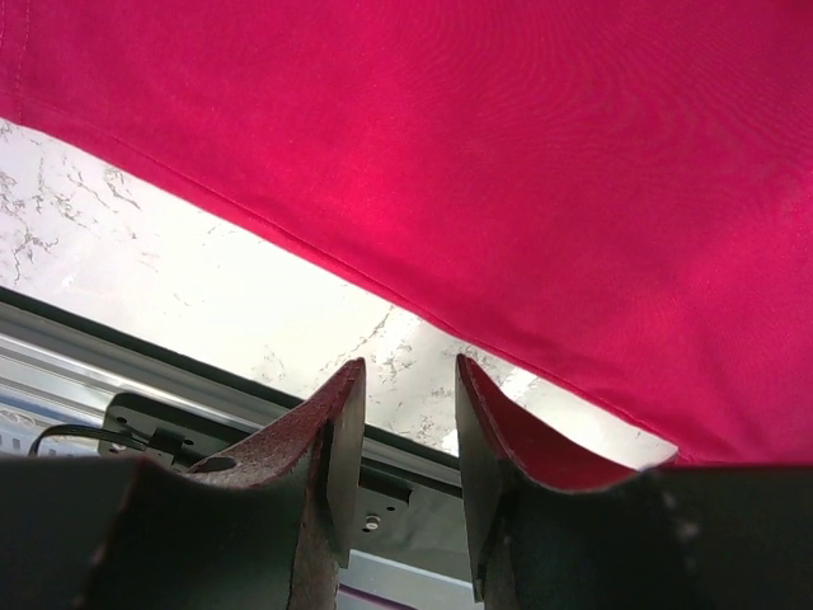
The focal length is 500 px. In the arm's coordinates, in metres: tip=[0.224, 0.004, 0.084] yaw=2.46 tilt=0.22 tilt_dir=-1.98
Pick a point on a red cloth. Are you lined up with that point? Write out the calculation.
Red cloth: at (572, 181)
Spot straight below the gripper: (420, 239)
Gap right in the picture ≈ 0.058 m
Gap up in the picture ≈ 0.027 m
Picture right, in the arm's axes = (cos(yaw), sin(yaw)) = (cos(2.46), sin(2.46)) = (-0.777, 0.630)
Picture up, in the arm's axes = (-sin(yaw), cos(yaw)) = (-0.630, -0.777)
Move = gap right * picture right + gap up * picture up = 0.058 * (-0.777, 0.630) + 0.027 * (-0.630, -0.777) = (-0.062, 0.016) m
Goal = tip + move = (0.224, 0.004) + (-0.062, 0.016) = (0.162, 0.020) m
Length of the move = sqrt((-0.062)^2 + 0.016^2) = 0.064 m
Lined up (within 0.02 m)? 0.064 >= 0.02, so no
